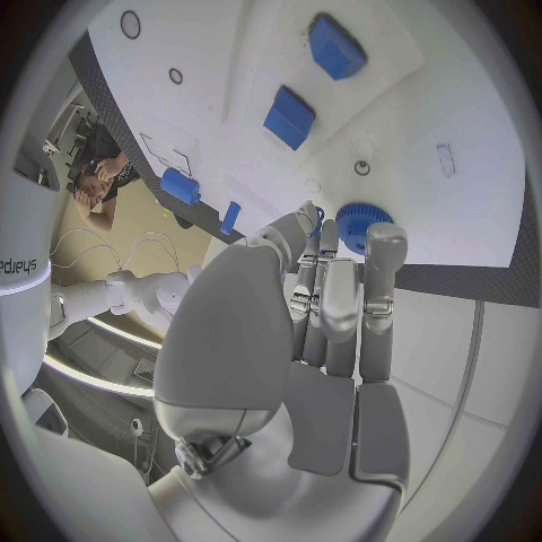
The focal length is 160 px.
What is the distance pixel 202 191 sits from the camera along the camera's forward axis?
0.238 meters

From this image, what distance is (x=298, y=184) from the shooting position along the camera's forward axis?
0.128 m

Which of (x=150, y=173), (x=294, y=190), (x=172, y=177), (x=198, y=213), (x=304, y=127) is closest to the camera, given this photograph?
(x=304, y=127)

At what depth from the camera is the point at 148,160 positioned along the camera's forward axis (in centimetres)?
20.6

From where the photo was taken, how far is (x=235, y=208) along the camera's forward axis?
0.193 meters

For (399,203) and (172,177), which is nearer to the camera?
(399,203)

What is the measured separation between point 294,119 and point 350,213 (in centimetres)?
7.7

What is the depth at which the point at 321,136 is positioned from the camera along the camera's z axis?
0.075m

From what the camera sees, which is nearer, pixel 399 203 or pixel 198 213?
pixel 399 203

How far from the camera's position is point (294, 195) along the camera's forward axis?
146 millimetres

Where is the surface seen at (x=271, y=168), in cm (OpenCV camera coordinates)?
(-0.1, -7.3, 12.4)

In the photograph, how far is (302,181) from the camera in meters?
0.122

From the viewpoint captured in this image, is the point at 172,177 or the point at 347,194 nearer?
the point at 347,194

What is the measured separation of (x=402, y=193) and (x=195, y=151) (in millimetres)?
188

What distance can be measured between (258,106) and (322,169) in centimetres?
5.7

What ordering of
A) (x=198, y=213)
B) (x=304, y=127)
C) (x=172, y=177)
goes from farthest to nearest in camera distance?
(x=198, y=213), (x=172, y=177), (x=304, y=127)

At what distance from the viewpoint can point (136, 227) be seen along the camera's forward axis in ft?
4.780

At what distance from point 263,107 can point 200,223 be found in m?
0.517

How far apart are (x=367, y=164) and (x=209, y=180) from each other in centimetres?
19.4

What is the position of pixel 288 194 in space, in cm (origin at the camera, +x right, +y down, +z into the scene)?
(1.6, -6.3, 14.8)

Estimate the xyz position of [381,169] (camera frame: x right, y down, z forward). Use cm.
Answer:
(6.9, -5.2, 7.6)

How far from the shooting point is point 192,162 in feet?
0.462

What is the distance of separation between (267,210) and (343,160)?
123 millimetres
